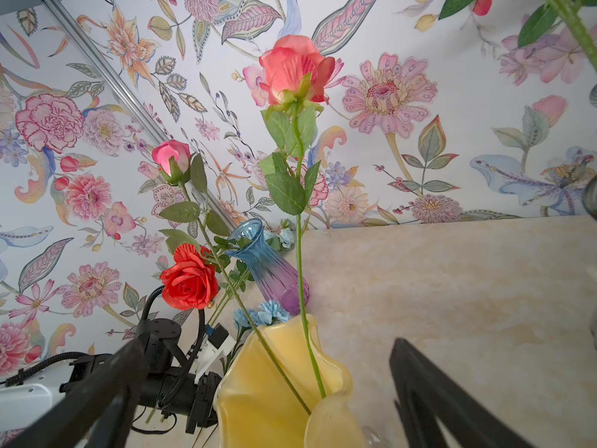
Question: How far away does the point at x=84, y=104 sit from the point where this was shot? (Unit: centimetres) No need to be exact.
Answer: Its depth is about 69 cm.

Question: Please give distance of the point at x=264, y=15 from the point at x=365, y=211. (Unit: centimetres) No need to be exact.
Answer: Straight line: 46 cm.

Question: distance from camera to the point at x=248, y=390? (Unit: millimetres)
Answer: 282 mm, roughly.

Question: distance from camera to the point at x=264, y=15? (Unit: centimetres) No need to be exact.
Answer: Approximately 45 cm.

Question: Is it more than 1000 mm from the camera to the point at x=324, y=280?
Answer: no

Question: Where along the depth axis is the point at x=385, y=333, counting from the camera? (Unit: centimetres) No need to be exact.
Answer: It's roughly 47 cm from the lens.

